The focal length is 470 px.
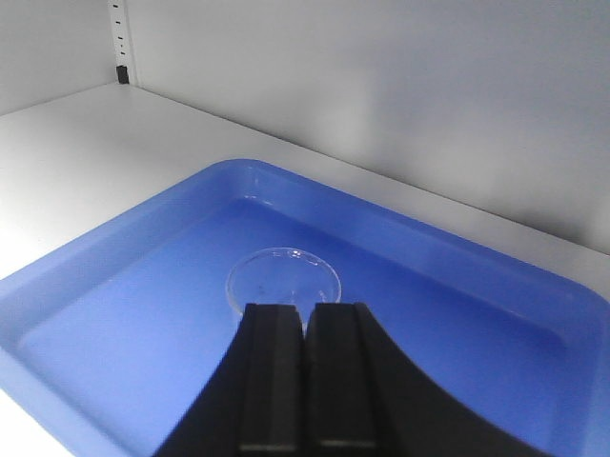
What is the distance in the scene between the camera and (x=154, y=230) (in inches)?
14.16

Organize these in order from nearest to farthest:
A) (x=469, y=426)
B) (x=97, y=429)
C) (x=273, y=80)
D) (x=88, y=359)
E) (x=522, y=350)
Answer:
(x=469, y=426) → (x=97, y=429) → (x=88, y=359) → (x=522, y=350) → (x=273, y=80)

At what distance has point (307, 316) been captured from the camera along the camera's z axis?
0.28 metres

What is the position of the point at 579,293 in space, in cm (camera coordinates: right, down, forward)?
(18.4, 5.5, 31.8)

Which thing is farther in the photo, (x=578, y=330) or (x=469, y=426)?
(x=578, y=330)

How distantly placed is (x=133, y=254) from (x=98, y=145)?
21.2 centimetres

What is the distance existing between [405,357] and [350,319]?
1.6 centimetres

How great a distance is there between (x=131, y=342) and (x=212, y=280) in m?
0.07

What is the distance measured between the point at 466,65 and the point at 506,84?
0.04m

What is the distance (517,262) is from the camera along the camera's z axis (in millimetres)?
342

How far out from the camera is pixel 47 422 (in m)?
0.23

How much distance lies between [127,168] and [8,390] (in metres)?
0.27

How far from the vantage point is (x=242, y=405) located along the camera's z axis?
0.07 m

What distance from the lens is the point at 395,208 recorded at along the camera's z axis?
0.45 metres

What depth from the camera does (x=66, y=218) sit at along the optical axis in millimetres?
397

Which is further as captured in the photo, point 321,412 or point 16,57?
point 16,57

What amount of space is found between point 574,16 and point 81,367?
1.332ft

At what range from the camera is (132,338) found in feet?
0.97

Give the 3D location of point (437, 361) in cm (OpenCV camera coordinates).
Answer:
(8.6, 9.7, 30.6)

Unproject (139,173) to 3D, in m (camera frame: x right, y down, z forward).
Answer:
(-0.161, -0.037, 0.463)

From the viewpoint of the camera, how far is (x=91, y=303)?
1.038ft

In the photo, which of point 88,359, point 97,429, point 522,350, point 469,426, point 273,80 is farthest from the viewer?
point 273,80

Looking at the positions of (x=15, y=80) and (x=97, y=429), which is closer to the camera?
(x=97, y=429)
